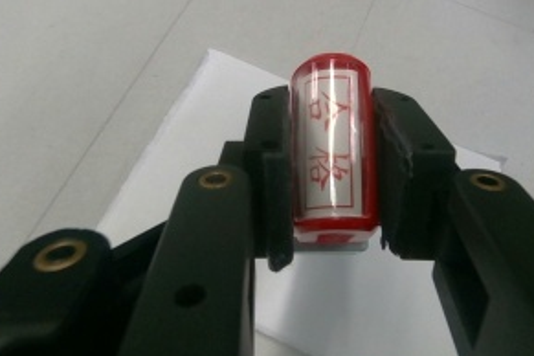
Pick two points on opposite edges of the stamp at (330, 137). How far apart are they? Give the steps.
True size: about 5.0 cm
Edge pixels: (327, 53), (336, 244)
Apparent size = sqrt((336 - 327)^2 + (244 - 53)^2) = 191 px
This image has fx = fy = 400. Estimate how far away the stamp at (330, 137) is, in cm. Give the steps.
Depth = focal length * true size / apparent size = 400 * 5.0 / 191 = 10.5 cm
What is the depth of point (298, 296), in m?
0.16
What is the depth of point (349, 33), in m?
0.22
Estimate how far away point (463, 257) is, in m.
0.08
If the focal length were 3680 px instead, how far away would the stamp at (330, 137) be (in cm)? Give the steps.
Depth = focal length * true size / apparent size = 3680 * 5.0 / 191 = 96.3 cm
